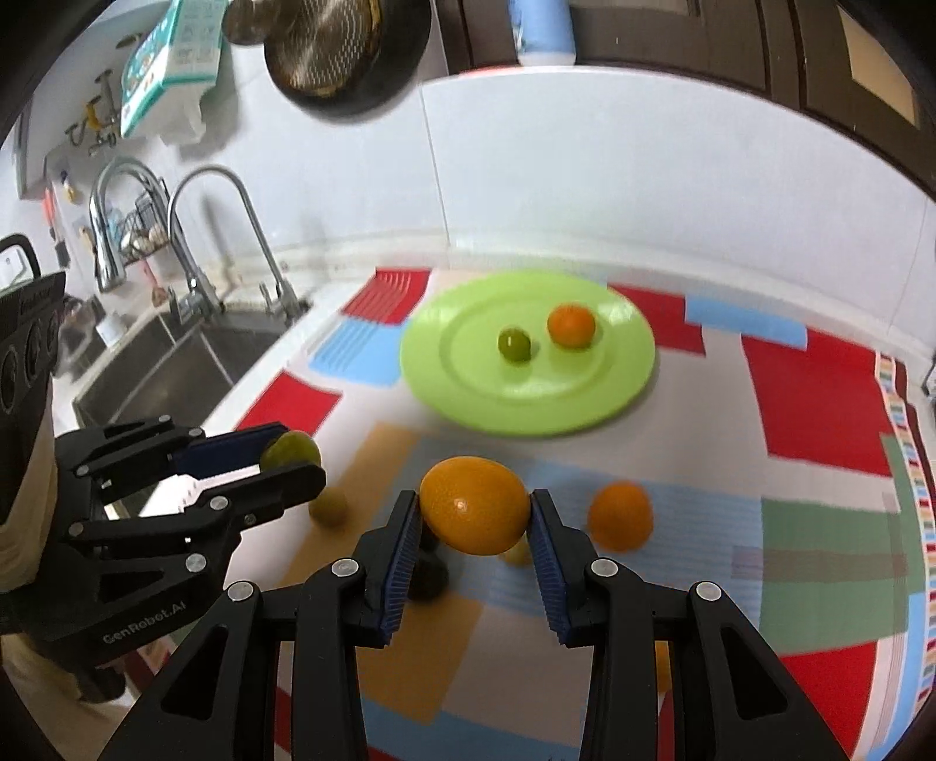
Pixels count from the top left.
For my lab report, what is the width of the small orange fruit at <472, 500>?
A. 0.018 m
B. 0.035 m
B
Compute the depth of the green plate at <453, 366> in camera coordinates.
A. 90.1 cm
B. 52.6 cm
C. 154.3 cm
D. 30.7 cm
D
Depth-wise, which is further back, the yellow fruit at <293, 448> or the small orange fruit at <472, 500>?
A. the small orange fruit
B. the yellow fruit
B
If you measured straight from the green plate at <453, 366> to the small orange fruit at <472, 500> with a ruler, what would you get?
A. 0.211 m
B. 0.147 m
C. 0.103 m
A
